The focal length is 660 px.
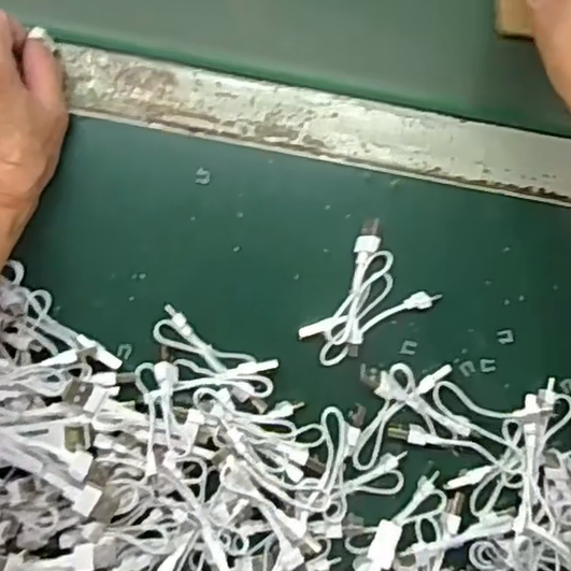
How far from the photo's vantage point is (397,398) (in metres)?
0.399

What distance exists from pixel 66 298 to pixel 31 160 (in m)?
0.084

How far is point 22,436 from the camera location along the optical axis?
36.6 centimetres

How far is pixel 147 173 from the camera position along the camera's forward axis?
399 millimetres

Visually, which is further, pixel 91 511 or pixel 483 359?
pixel 483 359

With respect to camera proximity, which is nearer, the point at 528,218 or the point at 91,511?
the point at 91,511

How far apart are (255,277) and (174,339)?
5.9 centimetres

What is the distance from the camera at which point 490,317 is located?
41.4cm

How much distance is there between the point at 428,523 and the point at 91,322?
0.228 metres

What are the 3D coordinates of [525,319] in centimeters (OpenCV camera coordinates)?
(14.7, 1.7, 41.3)

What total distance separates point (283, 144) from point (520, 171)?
15.3 centimetres

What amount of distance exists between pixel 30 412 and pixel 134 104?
0.187 metres

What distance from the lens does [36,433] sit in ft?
1.216

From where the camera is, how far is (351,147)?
1.347 feet

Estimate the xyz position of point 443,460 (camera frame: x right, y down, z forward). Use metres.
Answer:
(0.094, 0.100, 0.417)

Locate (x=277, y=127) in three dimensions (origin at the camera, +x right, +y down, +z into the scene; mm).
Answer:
(-5, -102, 409)

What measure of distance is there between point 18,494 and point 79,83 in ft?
0.770

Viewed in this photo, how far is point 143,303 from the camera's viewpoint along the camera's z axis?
0.402m

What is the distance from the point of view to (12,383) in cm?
36.7

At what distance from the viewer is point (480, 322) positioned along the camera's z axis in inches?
16.31
